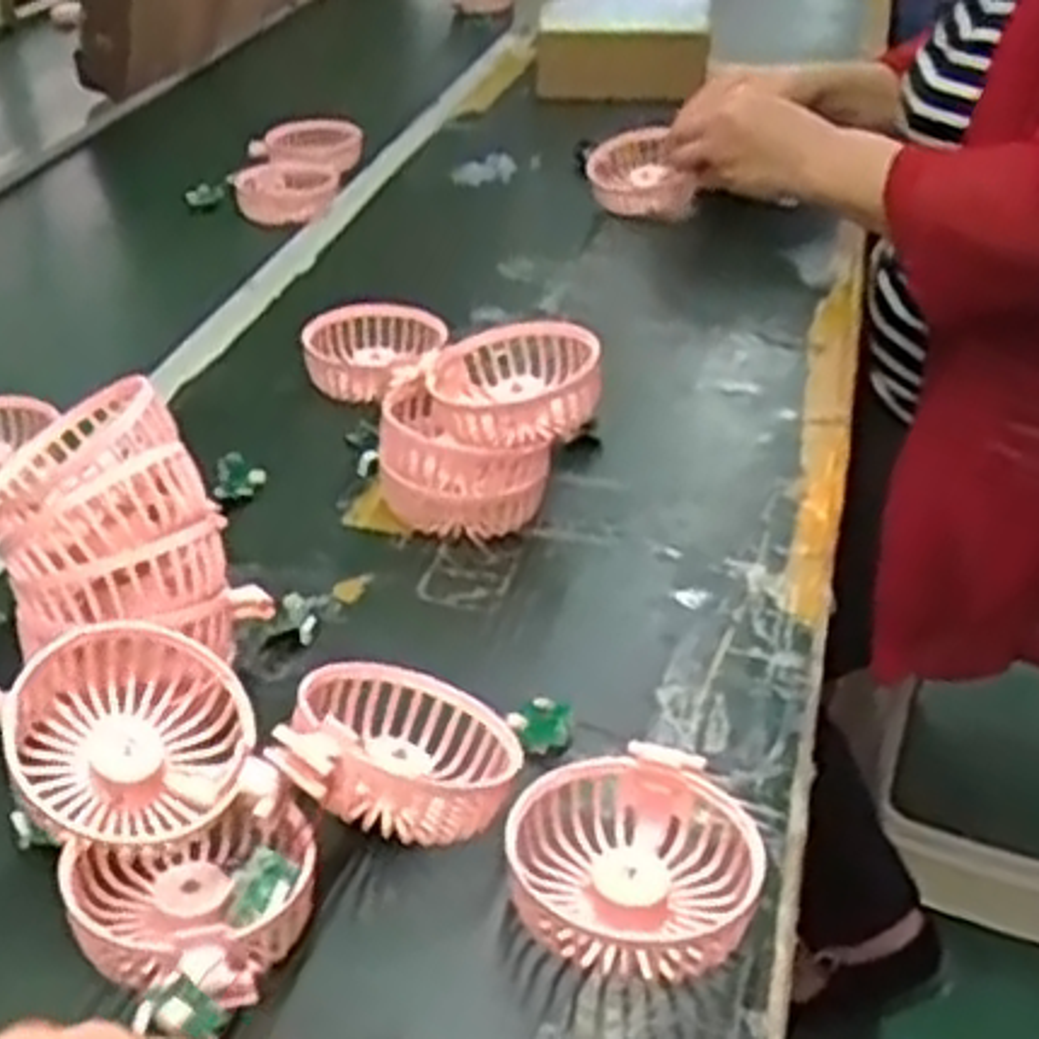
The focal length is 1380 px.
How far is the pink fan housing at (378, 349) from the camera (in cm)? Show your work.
Edges: (299, 341), (448, 341)
Real size ≈ 9.7 cm
Size in pixels = 448 - 299 = 149 px
Distance from the camera = focal length * real size / size in pixels = 1380 * 9.7 / 149 = 89.8 cm
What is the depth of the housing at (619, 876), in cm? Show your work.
Edges: (505, 861), (766, 861)
Real size ≈ 9.7 cm
Size in pixels = 766 - 505 = 261 px
Distance from the camera = focal length * real size / size in pixels = 1380 * 9.7 / 261 = 51.3 cm
